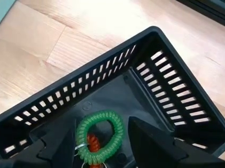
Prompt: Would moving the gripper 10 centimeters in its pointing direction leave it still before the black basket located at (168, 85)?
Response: no

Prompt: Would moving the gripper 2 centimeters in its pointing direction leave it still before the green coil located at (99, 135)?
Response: yes

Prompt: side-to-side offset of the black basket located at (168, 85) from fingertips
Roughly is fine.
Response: My estimate is 6 centimeters to the right.

